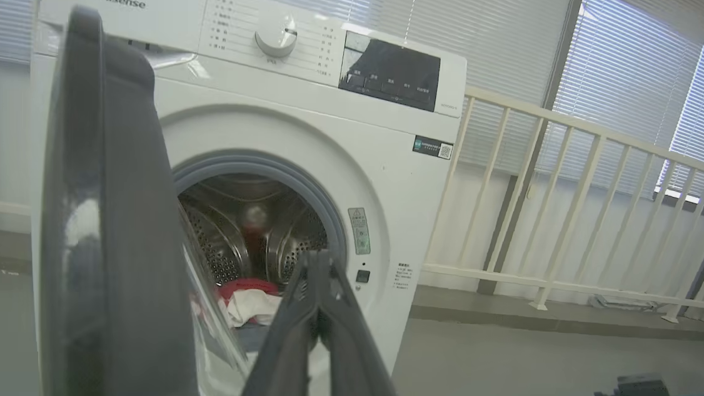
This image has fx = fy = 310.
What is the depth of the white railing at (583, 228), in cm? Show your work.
Actual size: about 82.8 cm
Edge pixels: (564, 290), (613, 131)
Size in the image = sqrt((613 - 564)^2 + (290 - 131)^2) = 166 px
Distance = focal length * actual size / size in the image = 310 * 82.8 / 166 = 154.6 cm
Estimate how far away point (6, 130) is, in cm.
107.3
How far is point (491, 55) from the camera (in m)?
1.372
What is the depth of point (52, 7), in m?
0.333
